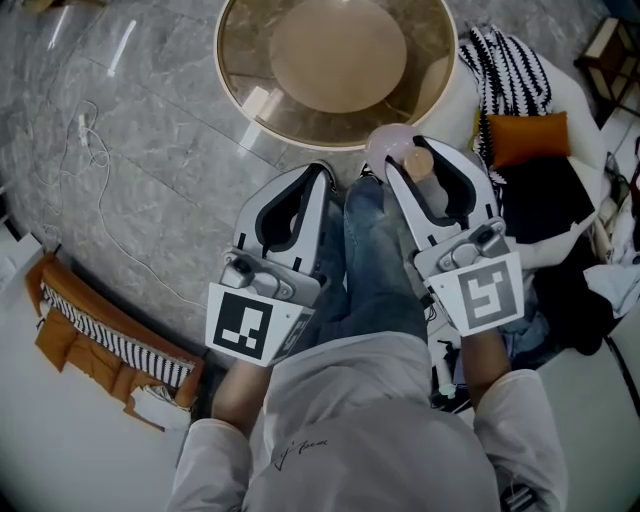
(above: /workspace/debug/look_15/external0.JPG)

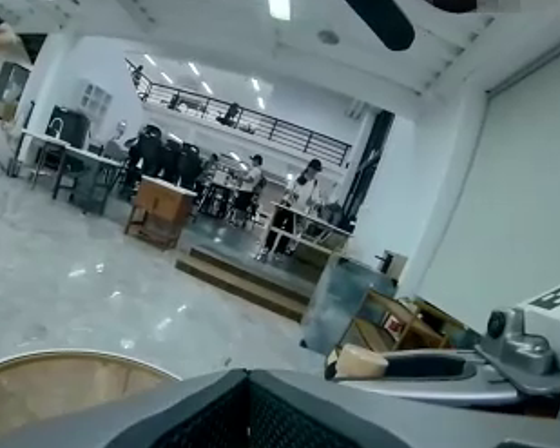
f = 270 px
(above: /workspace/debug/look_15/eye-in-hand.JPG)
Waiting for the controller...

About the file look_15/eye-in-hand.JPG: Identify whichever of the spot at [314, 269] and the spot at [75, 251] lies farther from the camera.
The spot at [314, 269] is deeper.
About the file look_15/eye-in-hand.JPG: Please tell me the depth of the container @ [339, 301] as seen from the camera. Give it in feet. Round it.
The camera is 7 ft from the container @ [339, 301].
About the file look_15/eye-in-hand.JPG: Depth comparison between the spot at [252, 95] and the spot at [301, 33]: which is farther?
The farther one is the spot at [252, 95].
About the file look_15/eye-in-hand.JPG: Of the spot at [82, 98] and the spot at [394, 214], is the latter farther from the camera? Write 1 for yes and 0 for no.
0
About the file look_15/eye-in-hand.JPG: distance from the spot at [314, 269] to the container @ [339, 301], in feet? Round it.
Close to 7 ft.
